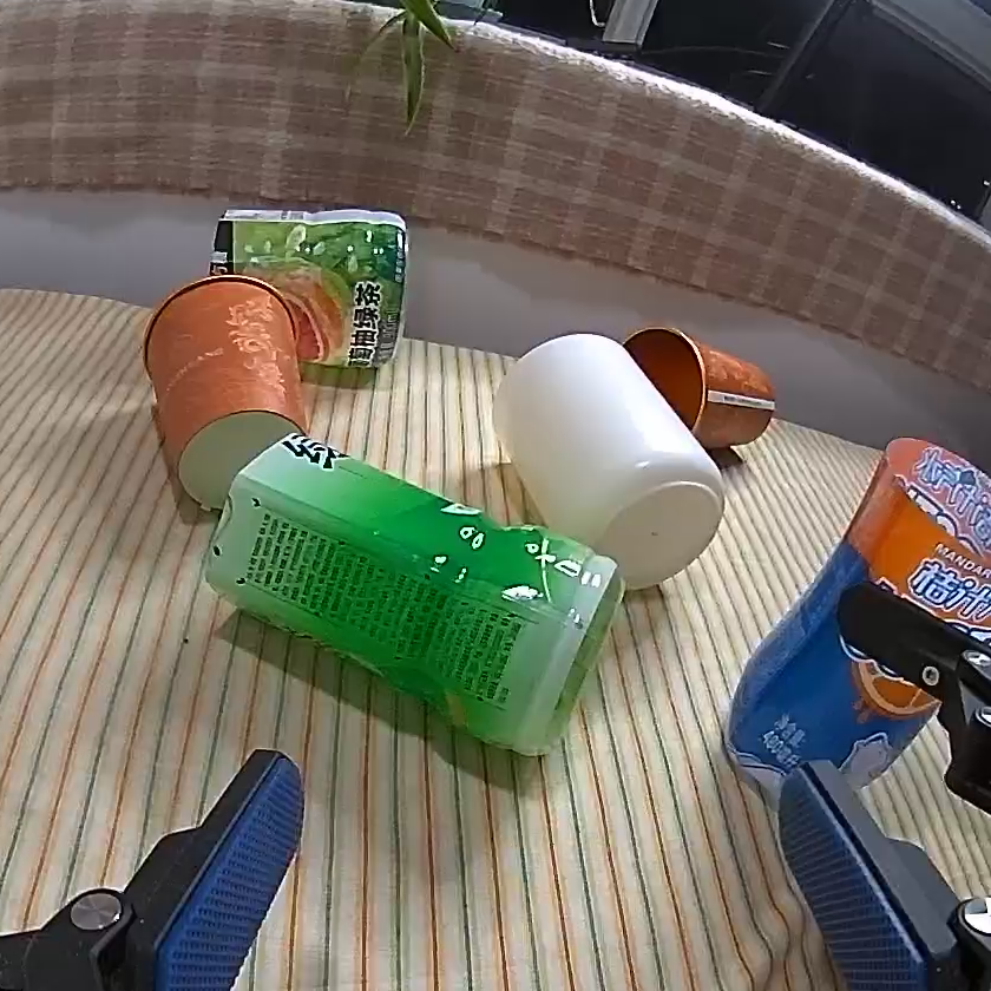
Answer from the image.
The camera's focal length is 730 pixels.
Of the small copper cup at (703, 395) and the orange cup at (225, 389), the more remote from the camera is the small copper cup.
The estimate for the length of the white cup at (609, 472) is 4.4 inches.
The span of the white cup at (609, 472) from edge to edge is 2.7 inches.
The distance from the green tea bottle at (320, 283) to the orange cup at (225, 389) is 3.9 inches.
The distance from the camera to the green tea bottle at (320, 283) is 12.1 inches.
